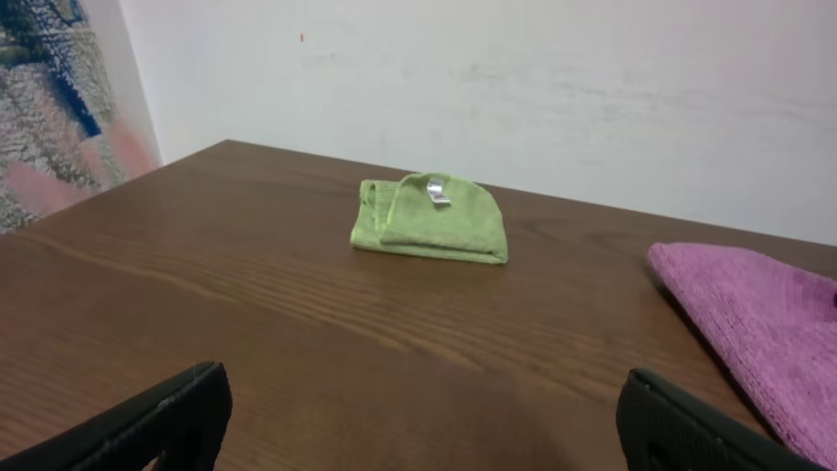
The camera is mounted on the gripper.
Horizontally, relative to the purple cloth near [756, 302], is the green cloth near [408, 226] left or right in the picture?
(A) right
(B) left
B
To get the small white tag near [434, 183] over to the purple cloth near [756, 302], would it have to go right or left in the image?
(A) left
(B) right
B
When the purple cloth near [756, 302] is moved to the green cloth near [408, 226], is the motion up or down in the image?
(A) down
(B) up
B
